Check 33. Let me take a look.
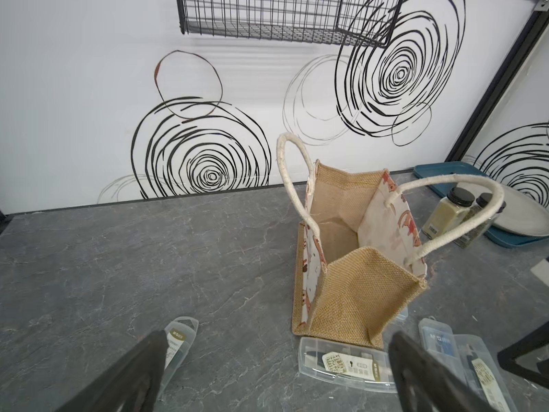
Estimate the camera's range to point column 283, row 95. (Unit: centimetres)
About 51.2 cm

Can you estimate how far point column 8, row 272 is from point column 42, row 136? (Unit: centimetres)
About 23.1 cm

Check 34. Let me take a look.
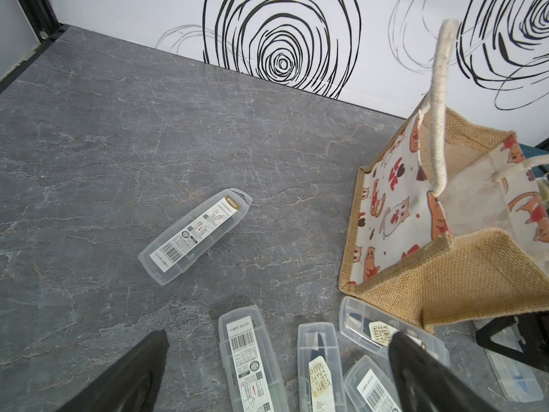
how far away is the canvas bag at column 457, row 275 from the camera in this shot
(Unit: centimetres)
About 23.4 cm

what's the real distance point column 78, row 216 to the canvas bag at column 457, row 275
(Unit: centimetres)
About 40.8 cm

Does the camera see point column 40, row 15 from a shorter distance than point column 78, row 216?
No

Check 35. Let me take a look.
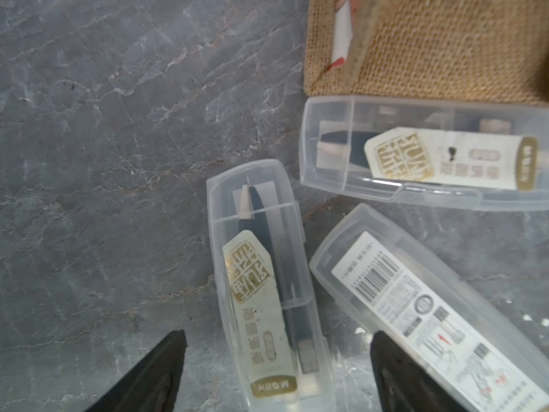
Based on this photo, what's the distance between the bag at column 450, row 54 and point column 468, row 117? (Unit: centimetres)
About 2.7 cm

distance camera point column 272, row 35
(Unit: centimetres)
About 12.8 cm

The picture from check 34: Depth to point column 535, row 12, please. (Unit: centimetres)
About 41.7 cm

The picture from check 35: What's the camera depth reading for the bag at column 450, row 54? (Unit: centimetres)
About 9.8 cm

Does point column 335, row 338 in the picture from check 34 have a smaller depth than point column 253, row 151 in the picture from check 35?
No

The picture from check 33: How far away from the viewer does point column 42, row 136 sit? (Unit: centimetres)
About 44.0 cm

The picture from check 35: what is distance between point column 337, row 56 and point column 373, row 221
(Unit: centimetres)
About 8.0 cm

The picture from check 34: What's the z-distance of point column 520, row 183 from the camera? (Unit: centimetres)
About 25.8 cm

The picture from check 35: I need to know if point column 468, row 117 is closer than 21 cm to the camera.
Yes

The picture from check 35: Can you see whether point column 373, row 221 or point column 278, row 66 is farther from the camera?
Point column 278, row 66

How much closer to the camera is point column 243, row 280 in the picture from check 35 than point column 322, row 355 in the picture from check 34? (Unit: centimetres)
12.2 cm

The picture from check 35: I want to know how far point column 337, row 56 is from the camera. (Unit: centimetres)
About 11.8 cm

